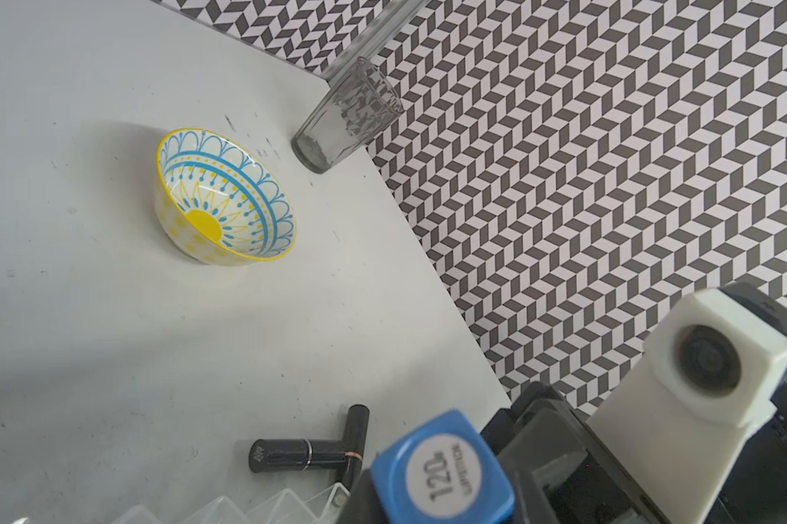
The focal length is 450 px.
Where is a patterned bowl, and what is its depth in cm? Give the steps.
Location: (224, 213)
Endpoints: (154, 197), (286, 197)
Span in the image = 286 - 154 = 132 px
True span ≈ 11.7 cm
Distance = focal length * true span / span in the image = 450 * 11.7 / 132 = 39.9 cm
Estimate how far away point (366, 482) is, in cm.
8.3
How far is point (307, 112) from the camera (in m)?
0.712
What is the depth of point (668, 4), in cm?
65.7
